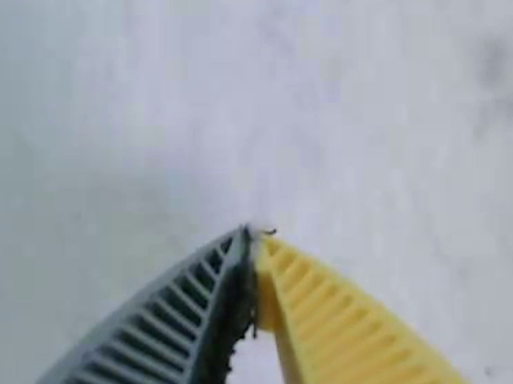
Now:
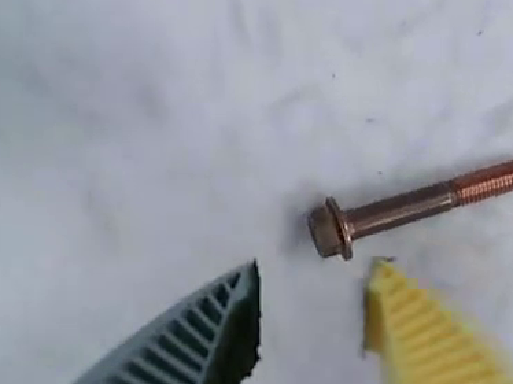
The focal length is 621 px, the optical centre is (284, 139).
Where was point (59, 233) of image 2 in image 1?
[461, 148]
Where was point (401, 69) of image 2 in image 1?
out of view
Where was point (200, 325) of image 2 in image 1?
on the gripper
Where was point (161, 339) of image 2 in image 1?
on the gripper
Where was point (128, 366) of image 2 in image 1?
on the gripper
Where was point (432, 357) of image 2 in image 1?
moved
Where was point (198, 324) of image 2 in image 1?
on the gripper
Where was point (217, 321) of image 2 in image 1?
on the gripper
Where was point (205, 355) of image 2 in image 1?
on the gripper
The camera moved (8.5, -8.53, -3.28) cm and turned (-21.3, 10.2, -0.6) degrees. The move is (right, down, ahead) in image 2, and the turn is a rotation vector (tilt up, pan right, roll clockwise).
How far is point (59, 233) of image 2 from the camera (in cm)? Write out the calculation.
Match in image 1: (461, 148)
Lens distortion: small
Without the rotation = (461, 148) rotated by (21.3, -10.2, 0.6) degrees = (354, -88)
Parallax in y = -88 - 233 = -321 px
Pixels from centre = -88 - 139 = -227 px
Depth = (focal length × move down - pixels from centre × move ahead) / parallax = (621 × (-8.53) - (-227) × (-3.28)) / (-321) = (-5297.13 - 744.56) / (-321) = -6041.69 / (-321) = 18.8 cm
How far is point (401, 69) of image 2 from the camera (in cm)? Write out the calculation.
Match in image 1: out of view, so can't triangulate
Depth by eye ≈ 18.4 cm
